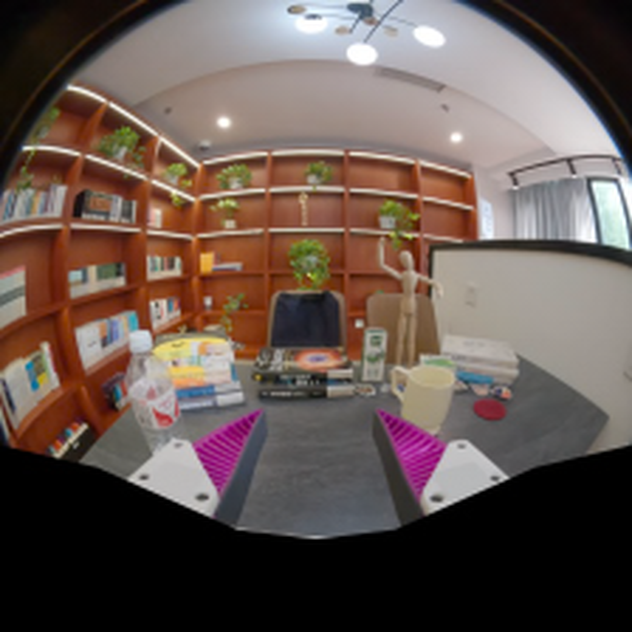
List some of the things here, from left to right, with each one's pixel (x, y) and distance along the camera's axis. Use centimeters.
clear plastic bottle: [148, 382], 23.5 cm
green potted plant: [173, 173], 179.7 cm
wooden bookshelf: [207, 232], 235.2 cm
green potted plant: [227, 204], 225.1 cm
green potted plant: [232, 303], 257.8 cm
green potted plant: [238, 176], 217.0 cm
chair: [297, 317], 119.9 cm
green potted plant: [308, 258], 234.3 cm
green potted plant: [317, 173], 219.8 cm
book: [323, 362], 62.2 cm
green white box: [373, 354], 59.3 cm
chair: [382, 308], 119.8 cm
green potted plant: [399, 218], 226.6 cm
wooden mannequin figure: [407, 275], 54.6 cm
cream mug: [427, 396], 35.7 cm
book: [475, 351], 57.4 cm
red round coaster: [492, 410], 41.7 cm

